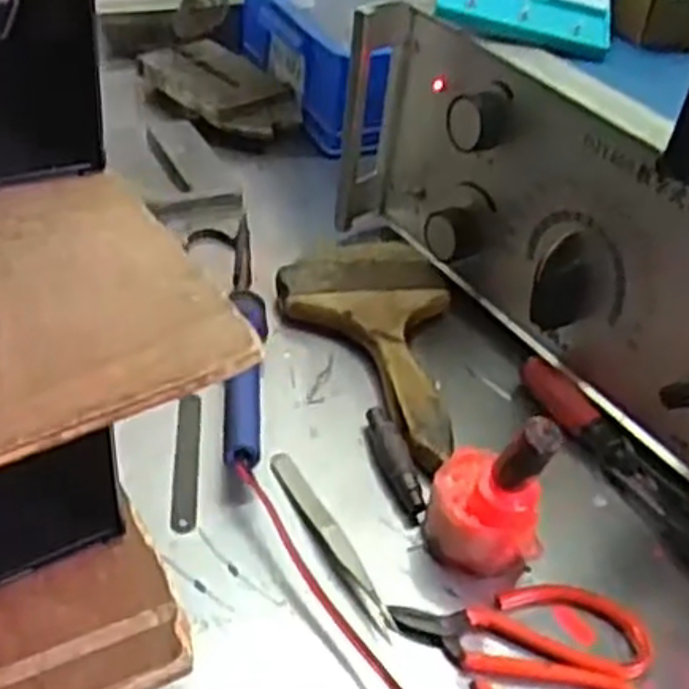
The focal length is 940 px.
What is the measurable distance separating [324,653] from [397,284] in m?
0.24

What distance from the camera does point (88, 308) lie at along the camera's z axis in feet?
0.99

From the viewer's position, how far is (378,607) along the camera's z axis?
396 mm

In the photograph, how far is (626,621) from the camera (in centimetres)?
40.3

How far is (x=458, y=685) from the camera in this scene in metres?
0.38

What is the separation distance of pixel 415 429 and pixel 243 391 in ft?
0.29

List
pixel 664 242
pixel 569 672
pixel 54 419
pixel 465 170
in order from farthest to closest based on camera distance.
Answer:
pixel 465 170
pixel 664 242
pixel 569 672
pixel 54 419

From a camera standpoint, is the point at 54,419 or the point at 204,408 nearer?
the point at 54,419

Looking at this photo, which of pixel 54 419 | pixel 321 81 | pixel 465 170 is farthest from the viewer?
pixel 321 81

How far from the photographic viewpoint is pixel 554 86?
1.580 ft

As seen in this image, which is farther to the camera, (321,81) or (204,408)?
(321,81)

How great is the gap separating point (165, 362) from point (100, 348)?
0.068 ft

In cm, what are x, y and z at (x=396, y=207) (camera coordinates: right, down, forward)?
(3.4, -9.2, 63.2)

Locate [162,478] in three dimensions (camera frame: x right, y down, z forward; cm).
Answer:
(-8.7, 6.4, 44.8)

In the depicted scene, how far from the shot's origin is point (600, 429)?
49.8 centimetres

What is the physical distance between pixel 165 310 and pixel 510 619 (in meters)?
0.21

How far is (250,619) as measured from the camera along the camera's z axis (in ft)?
1.29

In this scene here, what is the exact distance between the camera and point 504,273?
55.9 centimetres

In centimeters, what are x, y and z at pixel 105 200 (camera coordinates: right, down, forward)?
(-9.1, -5.5, 36.0)

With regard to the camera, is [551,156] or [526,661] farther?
[551,156]

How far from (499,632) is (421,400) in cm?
13.5

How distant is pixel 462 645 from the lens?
0.39 metres

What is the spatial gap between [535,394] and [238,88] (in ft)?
1.21
